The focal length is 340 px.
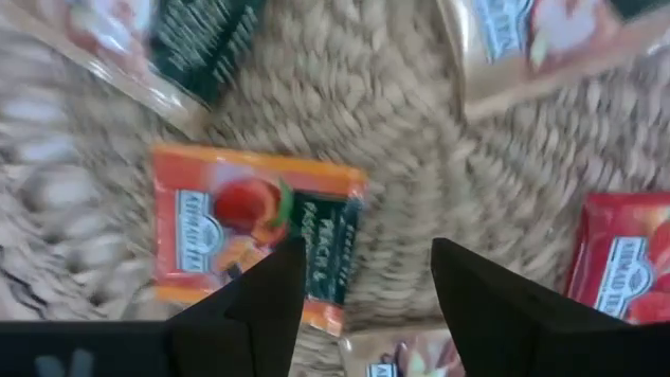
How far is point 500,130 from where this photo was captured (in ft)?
0.369

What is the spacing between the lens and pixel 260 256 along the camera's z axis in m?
0.129

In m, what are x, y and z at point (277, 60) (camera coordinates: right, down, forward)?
(-0.018, -0.041, 0.111)

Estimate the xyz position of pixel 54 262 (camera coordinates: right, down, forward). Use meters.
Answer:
(-0.115, 0.030, 0.139)

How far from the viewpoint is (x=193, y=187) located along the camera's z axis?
0.125 meters

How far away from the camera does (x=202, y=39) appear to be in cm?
10.4

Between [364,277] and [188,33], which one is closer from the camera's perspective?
[188,33]

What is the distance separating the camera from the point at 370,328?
0.138 meters

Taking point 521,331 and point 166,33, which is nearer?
point 521,331

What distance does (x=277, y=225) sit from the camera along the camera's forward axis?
0.123 m

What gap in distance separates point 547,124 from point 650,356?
88mm

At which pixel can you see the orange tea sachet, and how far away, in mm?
[256, 236], 126 mm

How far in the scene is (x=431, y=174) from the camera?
0.389 feet

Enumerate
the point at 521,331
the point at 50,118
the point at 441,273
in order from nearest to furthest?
1. the point at 521,331
2. the point at 441,273
3. the point at 50,118

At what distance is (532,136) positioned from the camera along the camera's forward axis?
0.369 ft

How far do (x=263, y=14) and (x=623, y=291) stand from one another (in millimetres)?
156

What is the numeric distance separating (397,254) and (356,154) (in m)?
0.041

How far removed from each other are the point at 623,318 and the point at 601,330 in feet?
0.357
